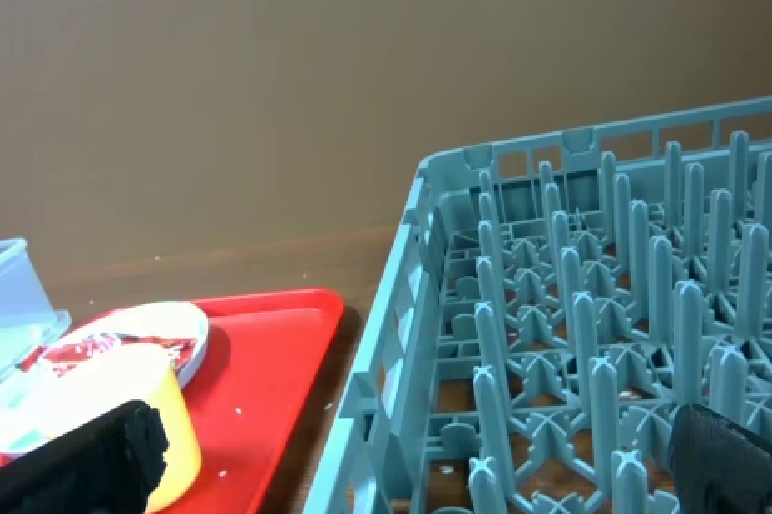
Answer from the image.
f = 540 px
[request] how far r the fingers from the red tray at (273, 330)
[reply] 0.415 m, roughly.
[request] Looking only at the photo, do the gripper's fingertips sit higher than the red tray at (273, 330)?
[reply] No.
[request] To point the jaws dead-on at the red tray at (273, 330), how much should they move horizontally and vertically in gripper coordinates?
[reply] It's 0.129 m left and 0.211 m down.
